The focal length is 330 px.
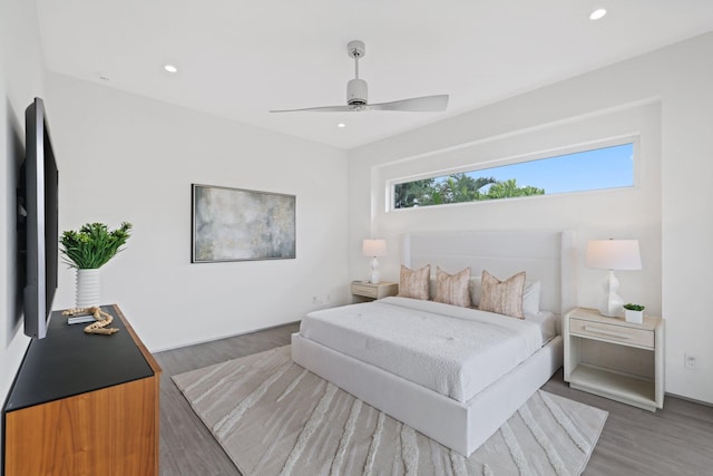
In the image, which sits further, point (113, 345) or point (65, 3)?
point (65, 3)

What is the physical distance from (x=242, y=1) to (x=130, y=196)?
2.43m

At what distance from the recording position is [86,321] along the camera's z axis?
203 centimetres

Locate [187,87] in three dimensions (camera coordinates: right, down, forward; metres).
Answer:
(-1.75, -1.56, 3.38)

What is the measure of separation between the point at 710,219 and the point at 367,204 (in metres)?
3.89

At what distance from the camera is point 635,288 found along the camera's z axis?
9.67 ft

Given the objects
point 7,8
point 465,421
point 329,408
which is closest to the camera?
point 7,8

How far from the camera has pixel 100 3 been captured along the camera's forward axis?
220cm

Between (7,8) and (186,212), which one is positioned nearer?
(7,8)

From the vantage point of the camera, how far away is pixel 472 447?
1.95m

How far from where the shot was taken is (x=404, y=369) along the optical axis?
230 centimetres

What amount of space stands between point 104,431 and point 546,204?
12.8 ft

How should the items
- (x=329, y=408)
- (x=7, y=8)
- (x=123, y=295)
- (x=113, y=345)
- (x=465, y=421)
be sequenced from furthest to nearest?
1. (x=123, y=295)
2. (x=329, y=408)
3. (x=465, y=421)
4. (x=113, y=345)
5. (x=7, y=8)

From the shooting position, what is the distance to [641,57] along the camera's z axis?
2.81 metres

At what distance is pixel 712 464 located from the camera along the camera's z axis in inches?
74.0

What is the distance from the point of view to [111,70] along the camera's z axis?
3.05 meters

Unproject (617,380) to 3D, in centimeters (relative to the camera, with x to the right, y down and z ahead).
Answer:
(227, 124, 283)

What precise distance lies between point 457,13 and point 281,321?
13.8 feet

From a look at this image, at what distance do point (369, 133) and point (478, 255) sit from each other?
237 cm

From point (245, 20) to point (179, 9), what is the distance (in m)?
0.43

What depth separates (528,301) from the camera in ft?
10.7

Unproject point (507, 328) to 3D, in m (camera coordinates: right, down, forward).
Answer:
(1.29, 0.77, 2.79)
